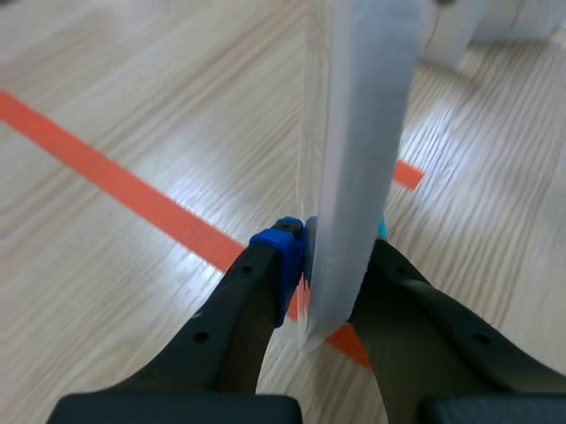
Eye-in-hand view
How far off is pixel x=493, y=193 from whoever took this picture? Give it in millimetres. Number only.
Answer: 229
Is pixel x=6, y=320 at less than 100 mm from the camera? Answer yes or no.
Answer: no
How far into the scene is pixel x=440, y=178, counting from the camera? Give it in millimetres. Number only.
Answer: 234
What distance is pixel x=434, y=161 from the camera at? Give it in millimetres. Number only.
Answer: 241
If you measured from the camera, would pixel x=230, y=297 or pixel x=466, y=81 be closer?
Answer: pixel x=230, y=297
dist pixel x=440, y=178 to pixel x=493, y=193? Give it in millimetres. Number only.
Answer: 35
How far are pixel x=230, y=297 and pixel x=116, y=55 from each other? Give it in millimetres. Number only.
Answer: 294
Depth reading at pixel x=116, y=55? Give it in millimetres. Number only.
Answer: 293
